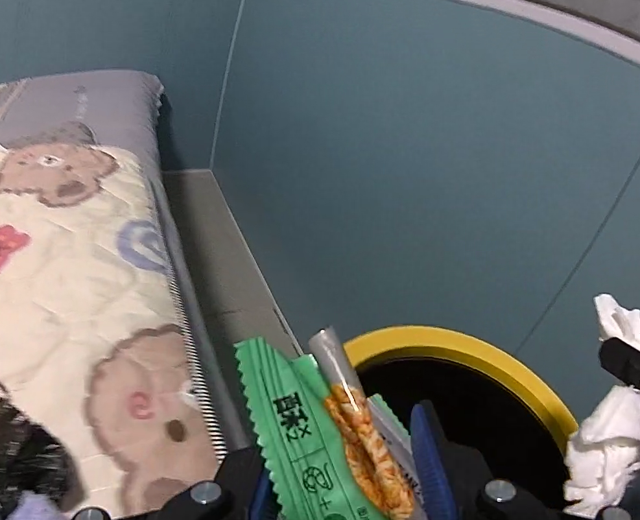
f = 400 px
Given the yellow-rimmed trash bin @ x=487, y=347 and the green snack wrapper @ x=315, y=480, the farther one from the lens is the yellow-rimmed trash bin.
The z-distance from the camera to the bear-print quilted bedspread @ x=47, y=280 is 32 centimetres.
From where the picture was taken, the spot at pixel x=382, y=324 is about 69 centimetres away.
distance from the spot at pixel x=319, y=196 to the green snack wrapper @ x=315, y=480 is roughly 80 centimetres
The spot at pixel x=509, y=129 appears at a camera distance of 43 centimetres.
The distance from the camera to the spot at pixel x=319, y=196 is 86 centimetres.
